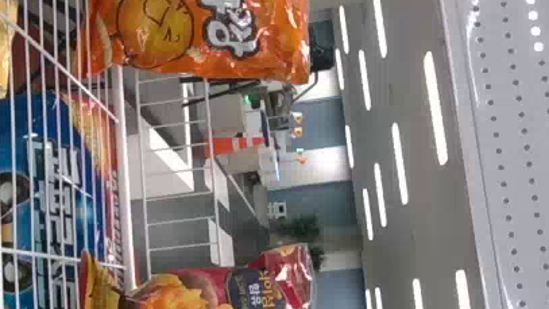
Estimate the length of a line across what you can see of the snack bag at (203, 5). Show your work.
Real size ≈ 21.5 cm
Endpoints: (92, 1), (307, 9)
Size in pixels = √((307 - 92)² + (9 - 1)²) = 215 px
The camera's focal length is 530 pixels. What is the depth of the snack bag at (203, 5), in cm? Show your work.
Distance = focal length · real size / size in pixels = 530 · 21.5 / 215 = 53.0 cm
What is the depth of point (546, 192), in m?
0.49
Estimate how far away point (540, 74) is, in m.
0.50
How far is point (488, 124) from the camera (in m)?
0.51
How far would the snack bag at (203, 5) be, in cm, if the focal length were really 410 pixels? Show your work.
Distance = focal length · real size / size in pixels = 410 · 21.5 / 215 = 41.0 cm
